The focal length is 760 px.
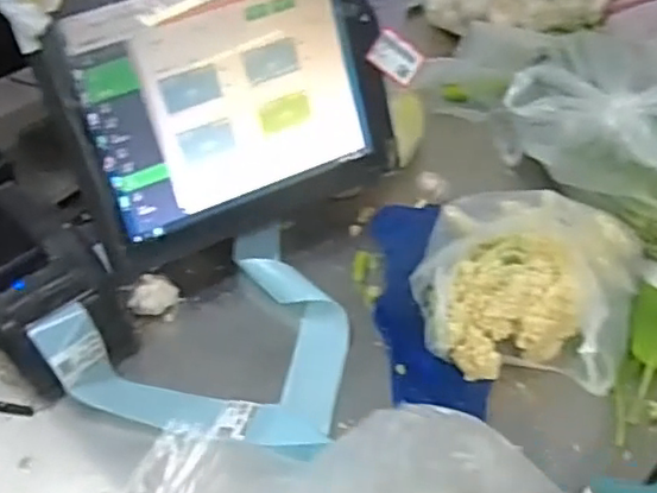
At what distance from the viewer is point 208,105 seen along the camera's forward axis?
0.923 meters

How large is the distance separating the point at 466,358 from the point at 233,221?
1.217ft

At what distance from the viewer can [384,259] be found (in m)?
1.005

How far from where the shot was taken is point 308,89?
976mm

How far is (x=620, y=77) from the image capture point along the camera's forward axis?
0.966 m

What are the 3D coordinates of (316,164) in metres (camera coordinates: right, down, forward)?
(-0.016, -0.108, 1.006)

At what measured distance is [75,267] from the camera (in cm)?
88.7

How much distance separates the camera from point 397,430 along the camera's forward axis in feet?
1.916

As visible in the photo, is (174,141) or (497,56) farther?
(497,56)

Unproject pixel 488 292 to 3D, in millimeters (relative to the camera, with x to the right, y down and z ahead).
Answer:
(175, 51, 839)

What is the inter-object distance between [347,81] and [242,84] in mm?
141

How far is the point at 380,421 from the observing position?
582mm

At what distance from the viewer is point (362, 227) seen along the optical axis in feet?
3.489

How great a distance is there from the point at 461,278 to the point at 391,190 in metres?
0.324

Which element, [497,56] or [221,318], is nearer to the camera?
[221,318]

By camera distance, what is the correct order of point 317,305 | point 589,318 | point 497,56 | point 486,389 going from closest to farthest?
point 589,318 → point 486,389 → point 317,305 → point 497,56

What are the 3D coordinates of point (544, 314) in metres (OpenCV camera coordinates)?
(0.240, 0.075, 0.855)

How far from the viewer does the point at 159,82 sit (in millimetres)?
884

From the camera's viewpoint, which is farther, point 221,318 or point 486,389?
point 221,318

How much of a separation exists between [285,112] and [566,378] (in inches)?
18.29

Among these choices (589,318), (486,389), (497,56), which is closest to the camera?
(589,318)

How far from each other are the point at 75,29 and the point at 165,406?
0.435 meters

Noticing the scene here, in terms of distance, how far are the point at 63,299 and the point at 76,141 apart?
7.19 inches
